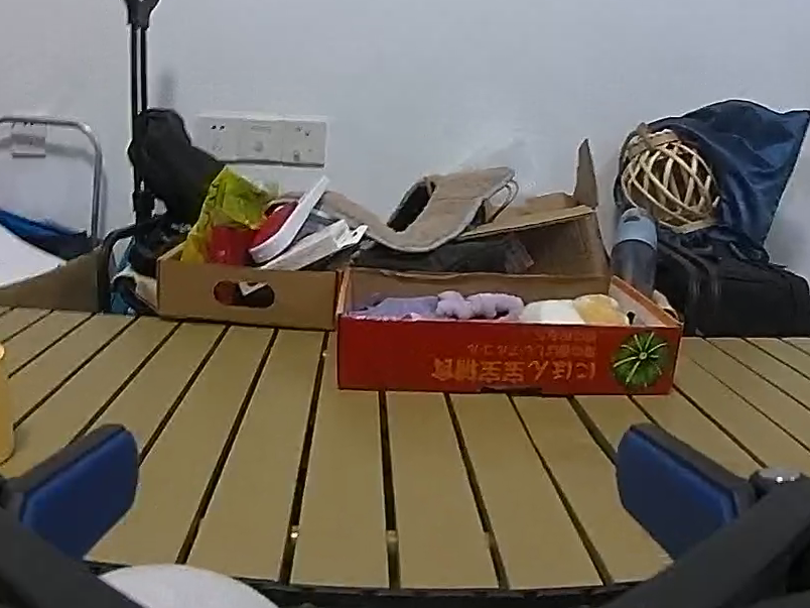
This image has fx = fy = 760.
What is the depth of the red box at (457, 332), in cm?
73.1
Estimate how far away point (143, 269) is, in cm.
104.7
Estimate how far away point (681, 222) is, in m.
1.293
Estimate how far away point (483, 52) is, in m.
1.437
